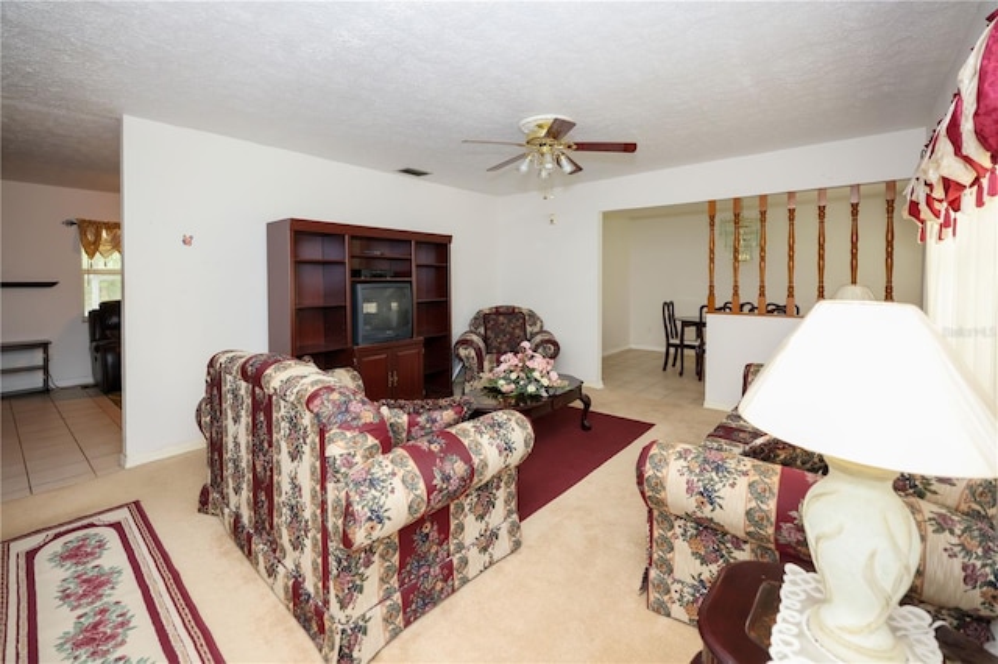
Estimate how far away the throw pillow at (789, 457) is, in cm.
174.3
